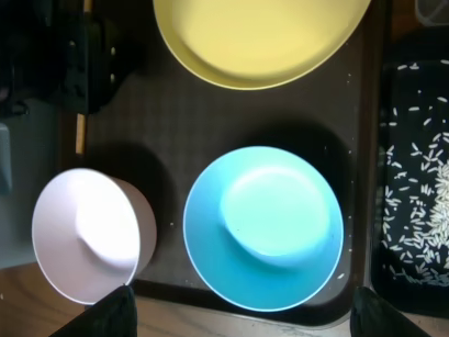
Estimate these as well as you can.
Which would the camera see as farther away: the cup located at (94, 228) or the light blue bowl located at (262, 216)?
cup
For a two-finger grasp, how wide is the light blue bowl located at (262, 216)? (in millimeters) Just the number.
122
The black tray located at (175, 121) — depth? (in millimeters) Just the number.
328
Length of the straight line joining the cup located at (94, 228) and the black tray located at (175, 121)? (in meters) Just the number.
0.140
